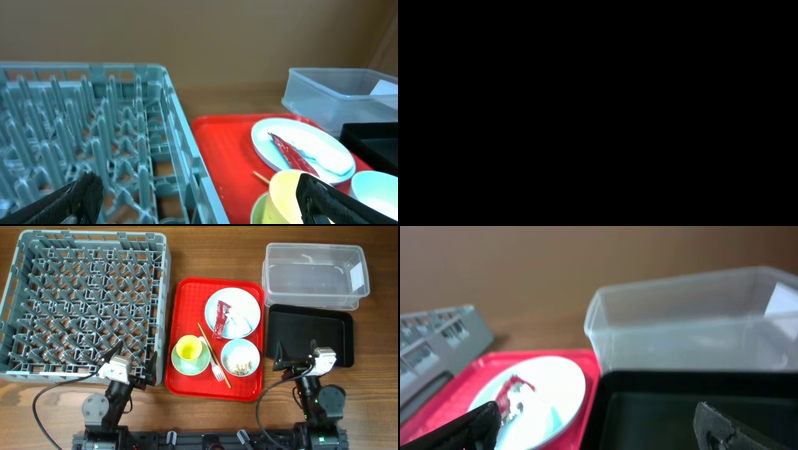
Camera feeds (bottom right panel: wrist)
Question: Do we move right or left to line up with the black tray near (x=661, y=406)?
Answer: right

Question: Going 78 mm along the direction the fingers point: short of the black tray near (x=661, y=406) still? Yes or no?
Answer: Yes.

